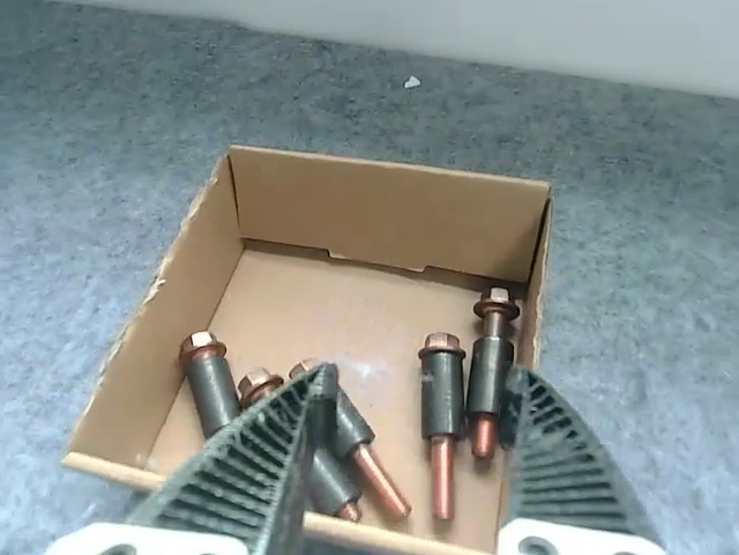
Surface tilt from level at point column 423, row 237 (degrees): 66
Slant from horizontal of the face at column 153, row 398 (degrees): 88
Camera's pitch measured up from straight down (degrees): 33
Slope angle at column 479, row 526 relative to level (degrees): 1
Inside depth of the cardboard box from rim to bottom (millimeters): 51
